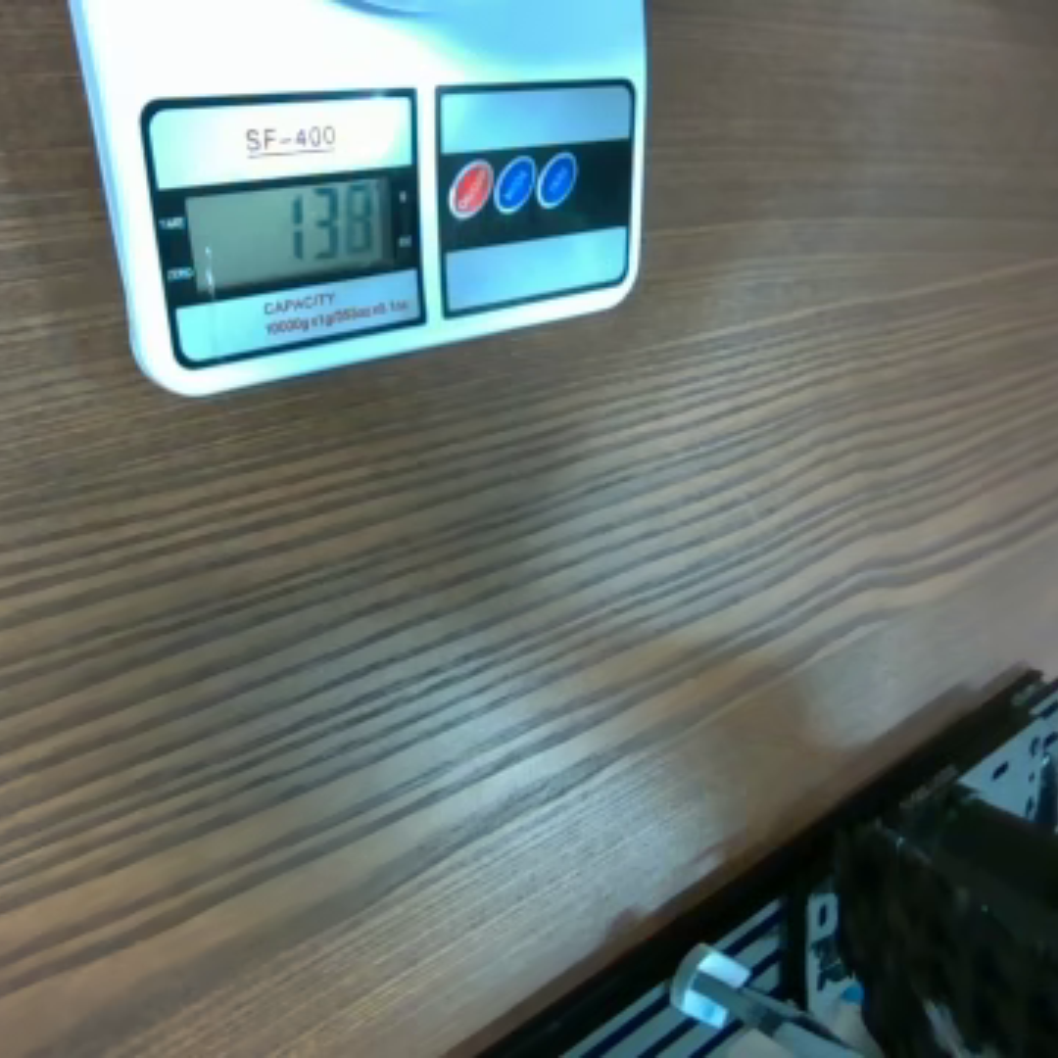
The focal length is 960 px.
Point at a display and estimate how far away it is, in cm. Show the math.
Position in the image: (277, 233)
Opposite edges: (285, 189), (295, 277)
Apparent span = √((295 - 285)² + (277 - 189)²) = 89 px
Actual span ≈ 1.9 cm
Depth = focal length × actual span / apparent span = 960 × 1.9 / 89 = 20.5 cm
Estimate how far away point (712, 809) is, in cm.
38.3
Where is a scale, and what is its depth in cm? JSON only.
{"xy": [374, 151], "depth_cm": 21.9}
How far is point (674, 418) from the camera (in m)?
0.324
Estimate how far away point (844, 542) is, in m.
0.398
